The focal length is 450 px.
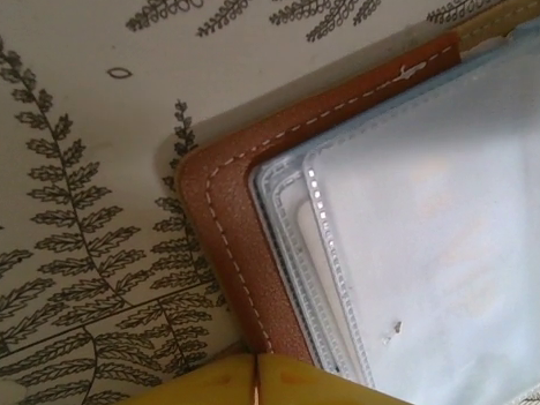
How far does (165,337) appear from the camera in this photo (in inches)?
3.29

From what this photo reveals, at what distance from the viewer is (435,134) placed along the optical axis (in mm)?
88

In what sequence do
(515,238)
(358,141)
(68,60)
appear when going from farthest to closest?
(515,238)
(358,141)
(68,60)

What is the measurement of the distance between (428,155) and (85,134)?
0.06 meters

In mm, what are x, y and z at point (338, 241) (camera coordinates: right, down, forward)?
(13, 7, 86)

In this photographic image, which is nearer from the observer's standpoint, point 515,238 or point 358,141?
point 358,141

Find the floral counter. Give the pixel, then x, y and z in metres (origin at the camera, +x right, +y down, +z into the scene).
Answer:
[13, 70], at (-0.034, -0.018, 0.058)

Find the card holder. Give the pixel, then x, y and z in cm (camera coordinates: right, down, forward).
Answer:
(227, 203), at (-0.7, 0.0, 7.6)

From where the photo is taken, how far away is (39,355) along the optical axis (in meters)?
0.07

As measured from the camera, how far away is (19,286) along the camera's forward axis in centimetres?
6.8

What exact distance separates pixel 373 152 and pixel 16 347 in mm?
70

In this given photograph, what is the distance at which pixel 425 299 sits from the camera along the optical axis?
10.1 centimetres

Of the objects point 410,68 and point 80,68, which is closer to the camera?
point 80,68

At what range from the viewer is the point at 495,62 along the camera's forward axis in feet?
0.29

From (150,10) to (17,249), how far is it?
0.134 ft

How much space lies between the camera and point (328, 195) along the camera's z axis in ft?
0.27

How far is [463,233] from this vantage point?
0.10m

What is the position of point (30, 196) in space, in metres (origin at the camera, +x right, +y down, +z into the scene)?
(-0.036, -0.001, 0.065)

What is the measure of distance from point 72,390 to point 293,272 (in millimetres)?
46
